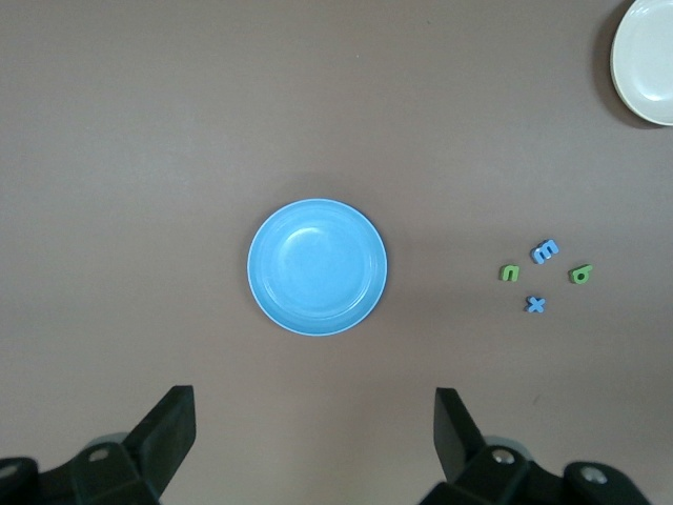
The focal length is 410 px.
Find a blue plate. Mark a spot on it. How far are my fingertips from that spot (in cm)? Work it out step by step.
Where the fingertips would meet: at (314, 411), depth ≈ 16.4 cm
Blue plate: at (317, 258), depth ≈ 60.3 cm
Forward = object depth - fingertip depth = 60.3 - 16.4 = 43.9 cm
Right of the fingertips ≈ -2.3 cm
Down from the fingertips ≈ -6.0 cm
Distance = √(forward² + right² + down²) = √(43.9² + (-2.3)² + (-6.0)²) = 44.4 cm
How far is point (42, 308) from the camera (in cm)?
59.6
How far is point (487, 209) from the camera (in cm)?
61.3
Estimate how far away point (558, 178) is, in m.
0.61
